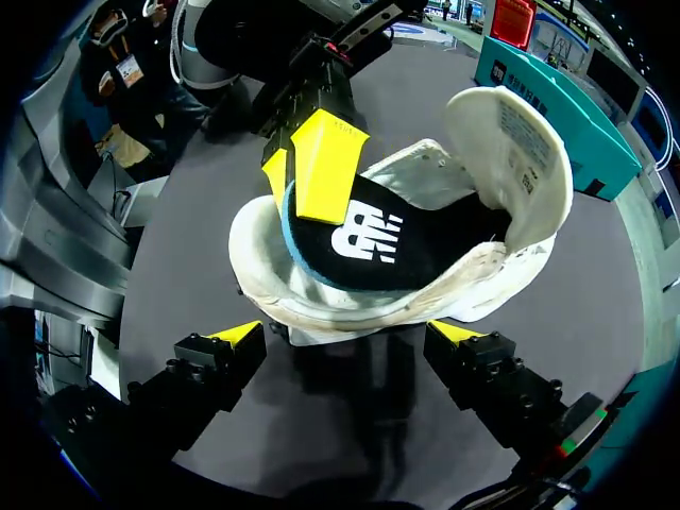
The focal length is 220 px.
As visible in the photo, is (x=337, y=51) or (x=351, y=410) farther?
(x=351, y=410)

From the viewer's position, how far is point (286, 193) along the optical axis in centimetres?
8.4

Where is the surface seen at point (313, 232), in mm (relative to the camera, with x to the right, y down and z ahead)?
(-12, -5, 89)

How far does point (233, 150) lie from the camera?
0.29m

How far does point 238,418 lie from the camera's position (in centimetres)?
14.2

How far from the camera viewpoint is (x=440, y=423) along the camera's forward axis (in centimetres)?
13.4

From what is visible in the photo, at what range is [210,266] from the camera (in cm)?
20.9

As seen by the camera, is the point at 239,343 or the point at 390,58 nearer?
the point at 239,343

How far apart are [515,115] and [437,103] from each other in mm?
343

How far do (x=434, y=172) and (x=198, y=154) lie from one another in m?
0.36

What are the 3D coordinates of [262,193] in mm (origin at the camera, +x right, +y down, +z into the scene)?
(-94, -58, 244)

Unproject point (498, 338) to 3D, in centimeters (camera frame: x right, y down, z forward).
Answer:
(6.1, 3.7, 6.8)

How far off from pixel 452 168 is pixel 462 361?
4.30 inches

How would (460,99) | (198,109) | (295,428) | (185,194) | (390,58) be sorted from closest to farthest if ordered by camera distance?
1. (460,99)
2. (295,428)
3. (185,194)
4. (390,58)
5. (198,109)

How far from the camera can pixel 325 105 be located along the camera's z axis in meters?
0.07

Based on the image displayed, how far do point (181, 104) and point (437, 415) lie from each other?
139.7cm

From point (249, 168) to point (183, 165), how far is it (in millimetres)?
149

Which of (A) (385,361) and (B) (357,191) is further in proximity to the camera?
(A) (385,361)

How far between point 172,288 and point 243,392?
142 millimetres

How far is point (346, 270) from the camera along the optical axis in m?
0.10

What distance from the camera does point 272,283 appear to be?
93 millimetres

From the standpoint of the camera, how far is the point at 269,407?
149mm

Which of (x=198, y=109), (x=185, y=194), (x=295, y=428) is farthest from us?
(x=198, y=109)
